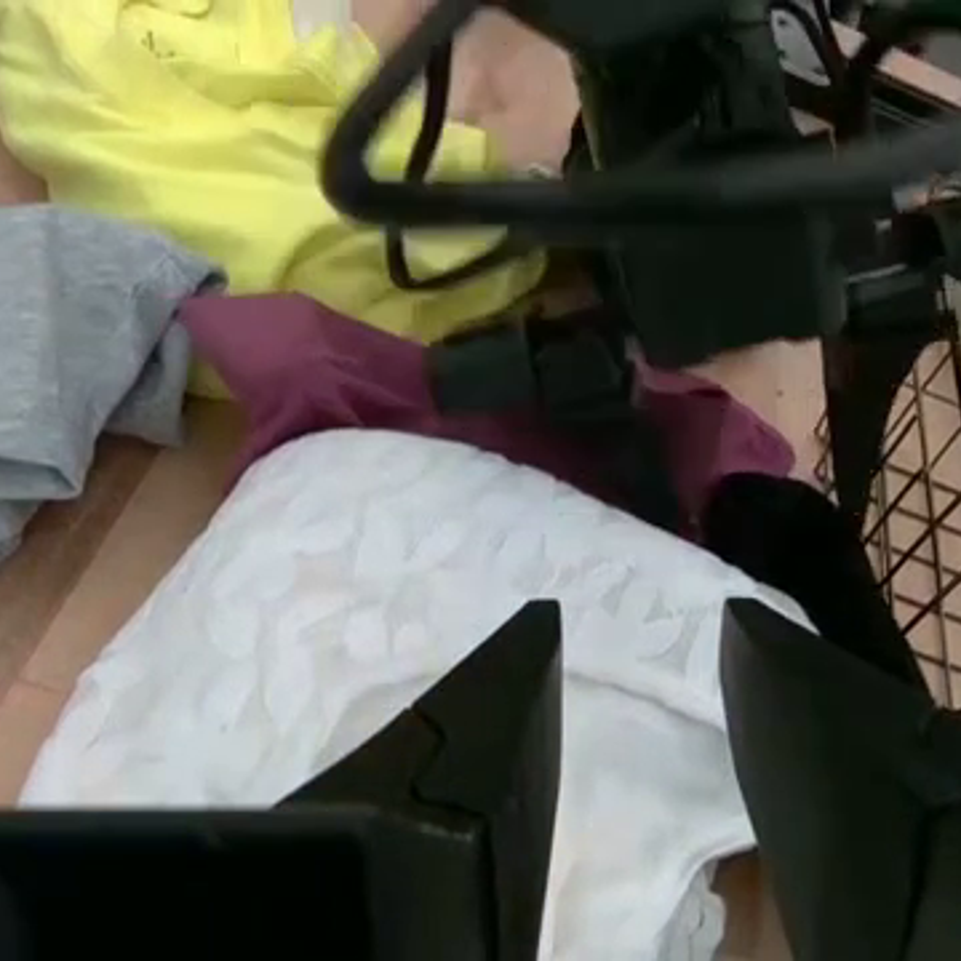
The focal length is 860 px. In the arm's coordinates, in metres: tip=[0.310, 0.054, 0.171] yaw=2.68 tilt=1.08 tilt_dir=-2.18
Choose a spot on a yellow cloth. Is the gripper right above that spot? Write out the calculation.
Yellow cloth: at (166, 97)
Where the gripper would land: (424, 939)
Error right in the image ≈ -0.139 m
Error up in the image ≈ 0.267 m
Image right, in the arm's axes = (cos(yaw), sin(yaw)) = (cos(2.68), sin(2.68)) = (-0.895, 0.445)
Image up, in the arm's axes = (-sin(yaw), cos(yaw)) = (-0.445, -0.895)
Move = error right × image right + error up × image up = -0.139 × (-0.895, 0.445) + 0.267 × (-0.445, -0.895) = (0.006, -0.301) m
Target = tip + move = (0.310, 0.054) + (0.006, -0.301) = (0.316, -0.247) m
Distance to move = √(0.006² + (-0.301)²) = 0.301 m
Lined up (within 0.02 m)? 0.301 ≥ 0.02, so no
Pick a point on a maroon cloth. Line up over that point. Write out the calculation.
Maroon cloth: at (321, 375)
Where the gripper would land: (424, 939)
Error right in the image ≈ -0.057 m
Error up in the image ≈ 0.132 m
Image right, in the arm's axes = (cos(yaw), sin(yaw)) = (cos(2.68), sin(2.68)) = (-0.895, 0.445)
Image up, in the arm's axes = (-sin(yaw), cos(yaw)) = (-0.445, -0.895)
Move = error right × image right + error up × image up = -0.057 × (-0.895, 0.445) + 0.132 × (-0.445, -0.895) = (-0.008, -0.144) m
Target = tip + move = (0.310, 0.054) + (-0.008, -0.144) = (0.302, -0.090) m
Distance to move = √((-0.008)² + (-0.144)²) = 0.144 m
Lined up before moving (within 0.02 m)? 0.144 ≥ 0.02, so no
